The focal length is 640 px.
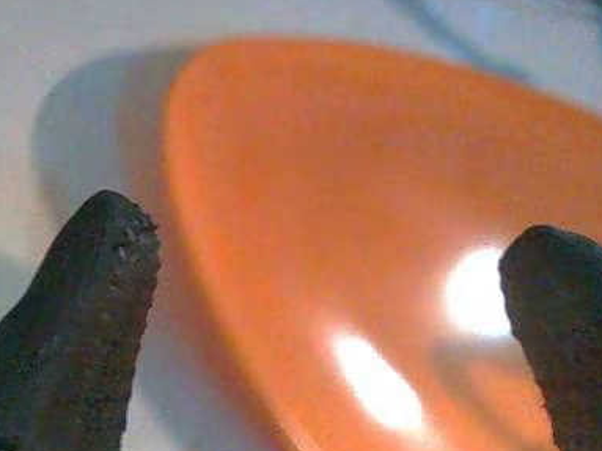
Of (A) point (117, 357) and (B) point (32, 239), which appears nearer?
(A) point (117, 357)

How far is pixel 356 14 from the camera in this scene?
30.1cm

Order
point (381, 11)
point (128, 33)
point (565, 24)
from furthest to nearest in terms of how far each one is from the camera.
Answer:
point (565, 24) > point (381, 11) > point (128, 33)

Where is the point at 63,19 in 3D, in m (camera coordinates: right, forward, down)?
(-0.079, 0.208, -0.068)

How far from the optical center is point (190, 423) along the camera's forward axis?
13.3cm

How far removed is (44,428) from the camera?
0.060m

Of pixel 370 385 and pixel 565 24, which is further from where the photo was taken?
pixel 565 24

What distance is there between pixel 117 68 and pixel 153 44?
0.070 feet

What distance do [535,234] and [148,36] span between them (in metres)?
0.165

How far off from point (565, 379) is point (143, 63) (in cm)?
16.6

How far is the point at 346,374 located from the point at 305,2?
193mm

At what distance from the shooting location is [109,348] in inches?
2.99

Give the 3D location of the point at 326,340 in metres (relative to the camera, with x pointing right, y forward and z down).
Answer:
(0.006, 0.157, 0.028)

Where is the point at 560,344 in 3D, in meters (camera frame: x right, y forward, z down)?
(0.035, 0.088, 0.016)

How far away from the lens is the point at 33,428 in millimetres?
58

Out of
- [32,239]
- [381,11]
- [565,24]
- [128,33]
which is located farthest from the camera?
[565,24]

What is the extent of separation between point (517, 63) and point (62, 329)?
0.322m

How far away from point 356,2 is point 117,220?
0.253 meters

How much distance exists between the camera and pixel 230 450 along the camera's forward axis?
0.133 m

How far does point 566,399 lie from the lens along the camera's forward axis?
86 mm

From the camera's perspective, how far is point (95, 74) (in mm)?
195

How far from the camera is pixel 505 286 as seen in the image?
0.343 feet

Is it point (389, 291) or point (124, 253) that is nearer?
point (124, 253)
